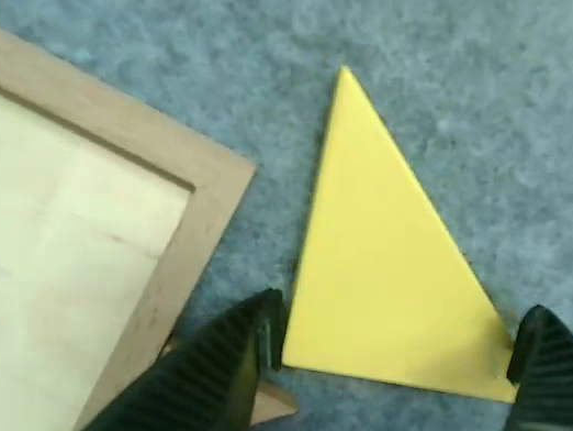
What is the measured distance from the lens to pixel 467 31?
108 mm

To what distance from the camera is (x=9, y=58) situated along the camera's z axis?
0.10 m

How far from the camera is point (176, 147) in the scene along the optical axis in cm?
10.5

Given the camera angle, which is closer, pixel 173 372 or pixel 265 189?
pixel 173 372

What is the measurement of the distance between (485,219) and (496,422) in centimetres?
5.5

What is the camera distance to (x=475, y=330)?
0.11 metres

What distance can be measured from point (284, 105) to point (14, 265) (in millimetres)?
71

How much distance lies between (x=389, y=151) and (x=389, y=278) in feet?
0.09

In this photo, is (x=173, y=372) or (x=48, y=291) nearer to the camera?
(x=173, y=372)

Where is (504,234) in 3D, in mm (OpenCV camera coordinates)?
(53, 5, 118)

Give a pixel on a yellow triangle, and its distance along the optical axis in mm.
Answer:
[382,245], 107 mm

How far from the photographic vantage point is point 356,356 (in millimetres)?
112

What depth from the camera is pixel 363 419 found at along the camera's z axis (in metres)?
0.13

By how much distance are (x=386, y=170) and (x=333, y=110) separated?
0.68 inches

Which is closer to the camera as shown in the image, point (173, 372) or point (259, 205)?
point (173, 372)

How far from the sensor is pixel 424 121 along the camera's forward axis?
11.2cm

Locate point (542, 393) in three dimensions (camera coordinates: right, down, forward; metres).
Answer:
(0.045, 0.031, 0.085)

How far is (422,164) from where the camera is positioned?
114 mm
